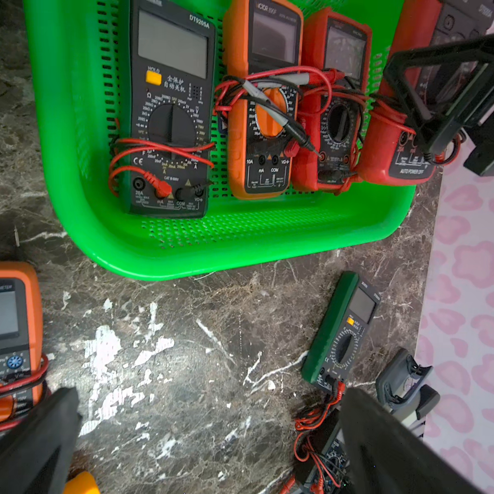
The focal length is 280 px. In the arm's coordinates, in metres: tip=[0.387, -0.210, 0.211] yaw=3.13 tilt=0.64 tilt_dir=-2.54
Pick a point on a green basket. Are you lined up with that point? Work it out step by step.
Green basket: pixel (208, 257)
Where the gripper would land if it went straight down: (103, 281)
Error right in the picture ≈ 0.056 m
Error up in the picture ≈ 0.031 m
Picture right, in the arm's axes = (cos(yaw), sin(yaw)) = (cos(3.13), sin(3.13)) = (-1.000, 0.012)
Picture up, in the arm's axes = (-sin(yaw), cos(yaw)) = (-0.012, -1.000)
Move = error right · picture right + error up · picture up = 0.056 · (-1.000, 0.012) + 0.031 · (-0.012, -1.000) = (-0.056, -0.030) m
Target = tip + move = (0.387, -0.210) + (-0.056, -0.030) = (0.331, -0.240) m
Distance to move = √((-0.056)² + (-0.030)²) = 0.064 m
Lined up (within 0.02 m)? 0.064 ≥ 0.02, so no
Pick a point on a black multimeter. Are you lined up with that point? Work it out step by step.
Black multimeter: pixel (172, 107)
Where the gripper would land if it went straight down: (103, 281)
Error right in the picture ≈ 0.051 m
Error up in the picture ≈ 0.141 m
Picture right, in the arm's axes = (cos(yaw), sin(yaw)) = (cos(3.13), sin(3.13)) = (-1.000, 0.012)
Picture up, in the arm's axes = (-sin(yaw), cos(yaw)) = (-0.012, -1.000)
Move = error right · picture right + error up · picture up = 0.051 · (-1.000, 0.012) + 0.141 · (-0.012, -1.000) = (-0.053, -0.140) m
Target = tip + move = (0.387, -0.210) + (-0.053, -0.140) = (0.334, -0.350) m
Distance to move = √((-0.053)² + (-0.140)²) = 0.150 m
Lined up (within 0.02 m)? 0.150 ≥ 0.02, so no
